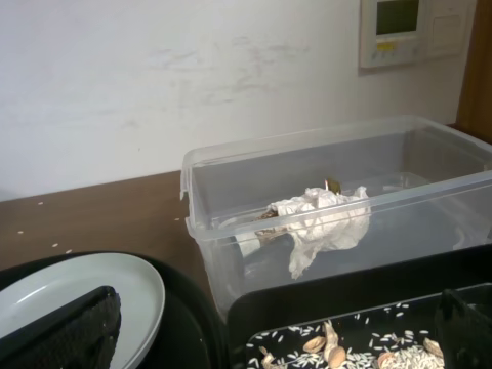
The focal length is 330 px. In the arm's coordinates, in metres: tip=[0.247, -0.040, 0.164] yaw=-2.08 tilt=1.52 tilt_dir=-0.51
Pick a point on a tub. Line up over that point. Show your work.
Tub: at (443, 154)
Going straight down, the gripper lands: below the image
Error right in the image ≈ 0.204 m
Error up in the image ≈ 0.326 m
Image right, in the arm's axes = (cos(yaw), sin(yaw)) = (cos(-2.08), sin(-2.08)) = (-0.487, -0.873)
Image up, in the arm's axes = (-sin(yaw), cos(yaw)) = (0.873, -0.487)
Move = error right × image right + error up × image up = 0.204 × (-0.487, -0.873) + 0.326 × (0.873, -0.487) = (0.185, -0.337) m
New position = tip + move = (0.247, -0.040) + (0.185, -0.337) = (0.432, -0.377) m
Distance to move = √(0.185² + (-0.337)²) = 0.384 m
Lined up before the move (within 0.02 m)? 0.384 ≥ 0.02, so no
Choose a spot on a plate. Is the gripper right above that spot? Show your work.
Plate: at (43, 301)
Going straight down, the gripper lands: below the image
Error right in the image ≈ -0.253 m
Error up in the image ≈ 0.172 m
Image right, in the arm's axes = (cos(yaw), sin(yaw)) = (cos(-2.08), sin(-2.08)) = (-0.487, -0.873)
Image up, in the arm's axes = (-sin(yaw), cos(yaw)) = (0.873, -0.487)
Move = error right × image right + error up × image up = -0.253 × (-0.487, -0.873) + 0.172 × (0.873, -0.487) = (0.273, 0.137) m
New position = tip + move = (0.247, -0.040) + (0.273, 0.137) = (0.520, 0.097) m
Distance to move = √(0.273² + 0.137²) = 0.305 m
Lined up (within 0.02 m)? 0.305 ≥ 0.02, so no
